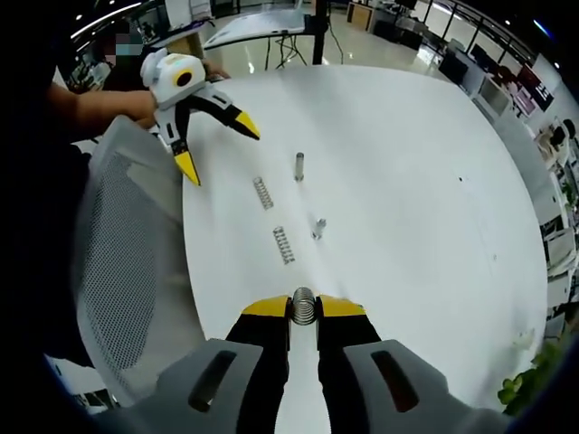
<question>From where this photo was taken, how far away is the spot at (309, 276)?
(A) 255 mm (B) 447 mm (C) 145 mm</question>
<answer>A</answer>
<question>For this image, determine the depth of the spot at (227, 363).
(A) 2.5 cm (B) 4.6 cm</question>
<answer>B</answer>
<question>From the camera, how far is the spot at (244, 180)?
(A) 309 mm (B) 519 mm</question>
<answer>A</answer>
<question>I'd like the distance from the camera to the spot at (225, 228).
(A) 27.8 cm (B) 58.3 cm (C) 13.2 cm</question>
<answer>A</answer>
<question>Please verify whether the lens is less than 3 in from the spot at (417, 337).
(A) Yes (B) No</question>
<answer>B</answer>
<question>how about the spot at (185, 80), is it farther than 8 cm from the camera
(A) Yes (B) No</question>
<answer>A</answer>
